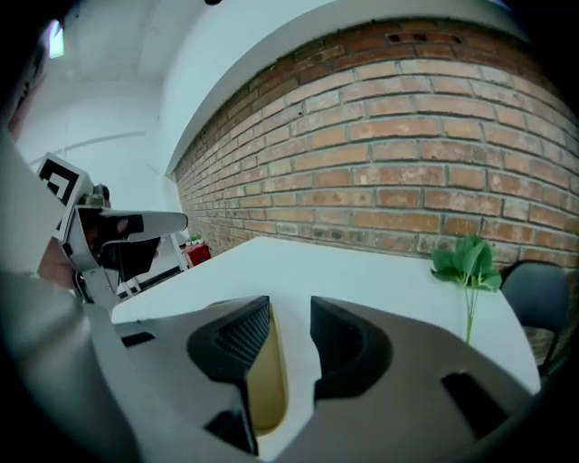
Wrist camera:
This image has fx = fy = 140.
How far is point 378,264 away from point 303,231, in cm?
26.4 centimeters
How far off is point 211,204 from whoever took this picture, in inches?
34.9 inches
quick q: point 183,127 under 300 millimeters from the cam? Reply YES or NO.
NO
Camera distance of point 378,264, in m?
0.298 meters
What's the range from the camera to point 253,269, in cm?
35.5 centimeters
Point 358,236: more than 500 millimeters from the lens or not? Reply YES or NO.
NO
